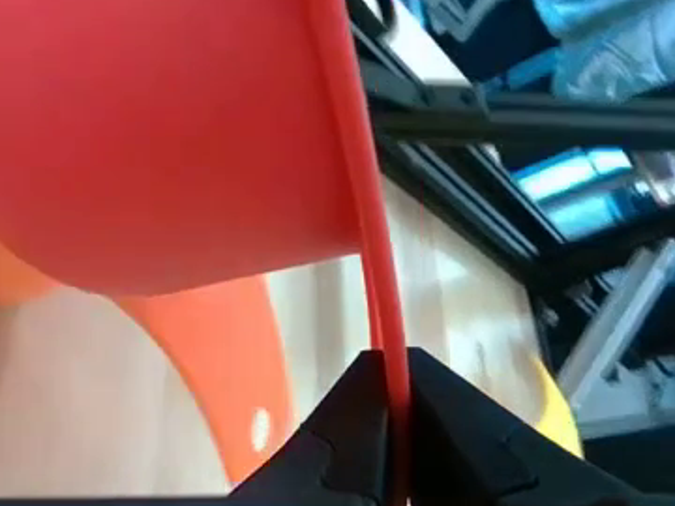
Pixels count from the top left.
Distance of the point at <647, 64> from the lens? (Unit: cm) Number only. 243.0
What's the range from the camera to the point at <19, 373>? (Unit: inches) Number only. 4.9
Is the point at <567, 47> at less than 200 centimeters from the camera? No
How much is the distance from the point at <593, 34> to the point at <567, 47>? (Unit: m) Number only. 0.112
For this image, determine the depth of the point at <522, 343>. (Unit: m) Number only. 0.412
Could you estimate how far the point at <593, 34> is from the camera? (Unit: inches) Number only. 101.2
